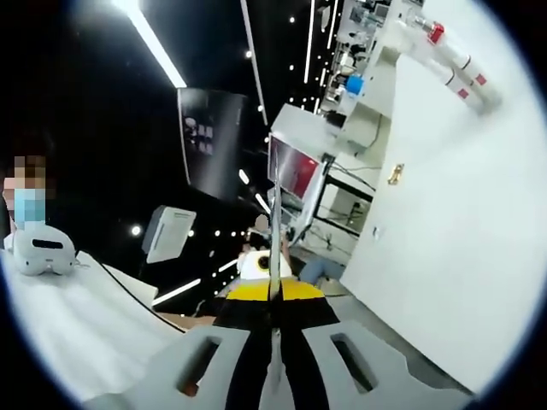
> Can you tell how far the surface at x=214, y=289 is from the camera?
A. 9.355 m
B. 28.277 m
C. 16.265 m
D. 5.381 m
D
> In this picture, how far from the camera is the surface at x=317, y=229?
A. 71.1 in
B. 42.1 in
A
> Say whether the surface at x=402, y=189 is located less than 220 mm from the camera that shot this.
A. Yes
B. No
B
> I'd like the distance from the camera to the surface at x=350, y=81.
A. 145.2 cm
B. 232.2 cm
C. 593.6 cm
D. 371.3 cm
B
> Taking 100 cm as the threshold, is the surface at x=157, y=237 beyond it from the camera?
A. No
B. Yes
B
